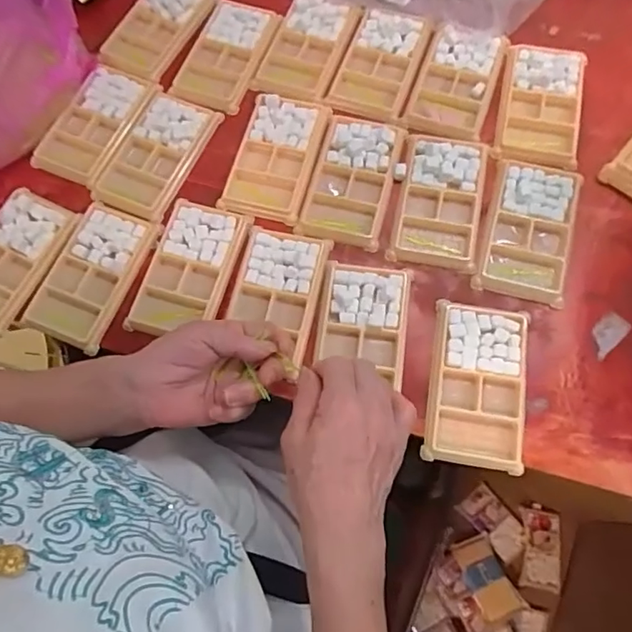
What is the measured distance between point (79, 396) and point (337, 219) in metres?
0.276

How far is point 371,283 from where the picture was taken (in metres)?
0.485

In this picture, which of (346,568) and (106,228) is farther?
(106,228)

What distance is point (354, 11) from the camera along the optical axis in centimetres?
60.0

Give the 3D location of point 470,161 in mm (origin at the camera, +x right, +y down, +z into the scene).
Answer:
(149, -149, 522)

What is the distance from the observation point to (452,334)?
0.465 m

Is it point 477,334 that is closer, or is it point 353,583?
point 353,583

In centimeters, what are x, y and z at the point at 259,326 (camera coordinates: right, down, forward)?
(-4.6, 0.8, 43.3)

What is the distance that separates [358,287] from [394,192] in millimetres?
108

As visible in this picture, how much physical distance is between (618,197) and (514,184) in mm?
98

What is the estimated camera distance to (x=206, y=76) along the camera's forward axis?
58.6 cm

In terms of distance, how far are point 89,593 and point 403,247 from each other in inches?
14.46

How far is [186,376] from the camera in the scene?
15.43 inches

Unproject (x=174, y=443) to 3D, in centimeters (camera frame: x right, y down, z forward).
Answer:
(-12.6, 11.3, 47.6)

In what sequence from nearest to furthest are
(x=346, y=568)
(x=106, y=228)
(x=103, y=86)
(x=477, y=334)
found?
(x=346, y=568) < (x=477, y=334) < (x=106, y=228) < (x=103, y=86)

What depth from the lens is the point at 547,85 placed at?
1.809 ft

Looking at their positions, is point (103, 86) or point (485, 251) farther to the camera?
point (103, 86)

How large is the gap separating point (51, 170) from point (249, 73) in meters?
0.233

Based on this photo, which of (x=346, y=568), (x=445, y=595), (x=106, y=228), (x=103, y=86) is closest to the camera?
(x=346, y=568)

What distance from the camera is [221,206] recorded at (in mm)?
525

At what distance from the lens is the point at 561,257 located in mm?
483

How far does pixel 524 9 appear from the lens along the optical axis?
1.855ft

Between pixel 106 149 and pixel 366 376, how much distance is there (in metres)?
0.378
